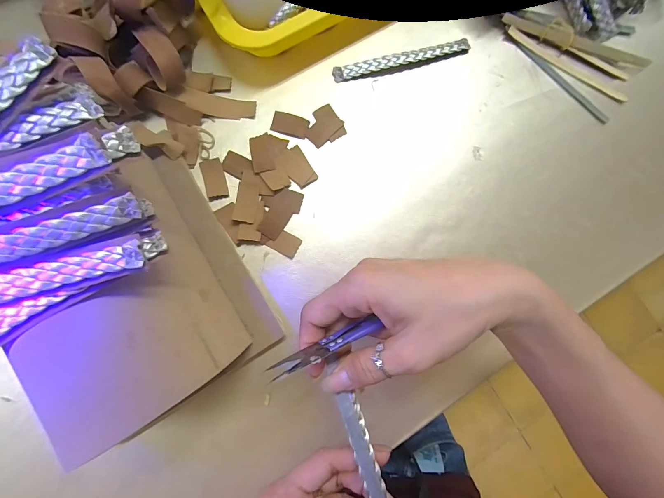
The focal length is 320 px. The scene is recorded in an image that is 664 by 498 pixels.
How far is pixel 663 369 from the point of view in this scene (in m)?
1.093

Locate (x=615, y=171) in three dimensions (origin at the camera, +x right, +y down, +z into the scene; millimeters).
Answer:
(285, -78, 326)

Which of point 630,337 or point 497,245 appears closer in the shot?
point 497,245

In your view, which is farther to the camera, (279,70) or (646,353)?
(646,353)

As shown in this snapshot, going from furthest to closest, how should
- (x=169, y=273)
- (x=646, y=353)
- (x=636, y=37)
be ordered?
1. (x=646, y=353)
2. (x=636, y=37)
3. (x=169, y=273)

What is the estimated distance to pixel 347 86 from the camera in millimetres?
312

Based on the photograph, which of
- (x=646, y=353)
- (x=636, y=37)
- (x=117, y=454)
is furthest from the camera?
(x=646, y=353)

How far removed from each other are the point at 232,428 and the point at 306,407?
0.207ft

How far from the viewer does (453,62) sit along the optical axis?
32.2cm

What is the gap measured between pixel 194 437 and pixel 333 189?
242mm

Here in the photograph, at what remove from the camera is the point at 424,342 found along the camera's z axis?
0.572 feet

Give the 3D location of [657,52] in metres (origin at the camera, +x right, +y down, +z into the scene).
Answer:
(0.338, -0.203, 0.336)

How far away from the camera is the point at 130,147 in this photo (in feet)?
0.576

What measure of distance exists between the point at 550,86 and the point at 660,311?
126.8cm

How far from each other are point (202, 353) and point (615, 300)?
137.7 cm

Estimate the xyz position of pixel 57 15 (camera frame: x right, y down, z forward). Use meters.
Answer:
(-0.212, -0.180, 0.250)

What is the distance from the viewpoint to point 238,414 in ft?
0.887

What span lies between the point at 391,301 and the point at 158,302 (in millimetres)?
140

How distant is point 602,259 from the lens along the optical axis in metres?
0.308

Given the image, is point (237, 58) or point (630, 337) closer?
point (237, 58)

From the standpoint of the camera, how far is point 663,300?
3.647ft

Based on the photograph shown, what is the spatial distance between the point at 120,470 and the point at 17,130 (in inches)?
10.14

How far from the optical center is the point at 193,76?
0.970ft
